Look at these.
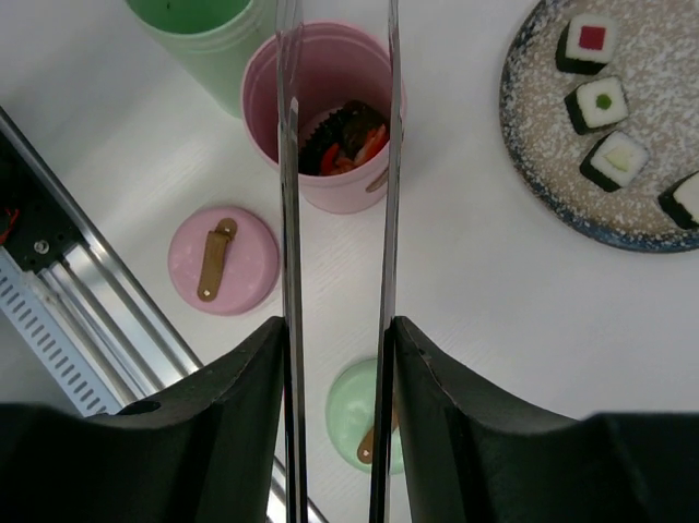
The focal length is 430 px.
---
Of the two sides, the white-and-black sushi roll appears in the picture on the right.
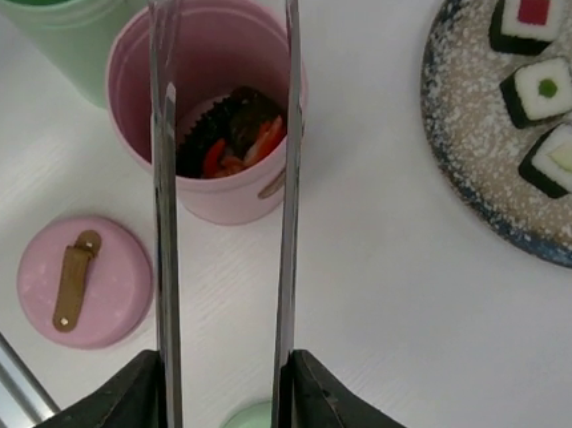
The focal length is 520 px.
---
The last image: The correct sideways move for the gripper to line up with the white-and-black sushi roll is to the right.
